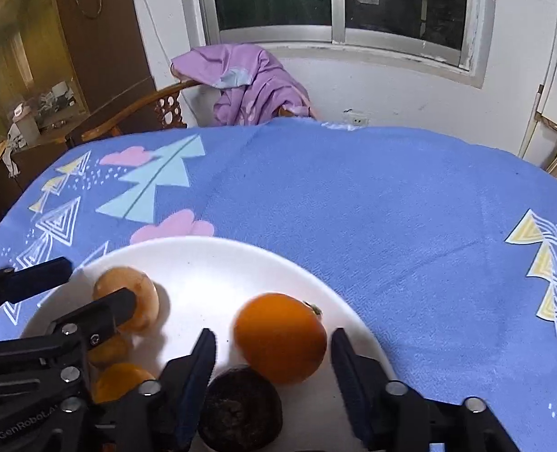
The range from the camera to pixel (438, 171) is 26.3 cm.
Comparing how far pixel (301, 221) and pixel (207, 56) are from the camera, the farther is pixel (207, 56).
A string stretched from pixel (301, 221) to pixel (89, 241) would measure 20.5 cm.
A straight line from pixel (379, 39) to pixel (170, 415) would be 124.1 cm long.
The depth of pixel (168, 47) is 96.8 cm.
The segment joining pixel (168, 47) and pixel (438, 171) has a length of 119.8 cm.
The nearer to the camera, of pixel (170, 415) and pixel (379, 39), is pixel (170, 415).
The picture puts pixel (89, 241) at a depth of 23.0 cm.
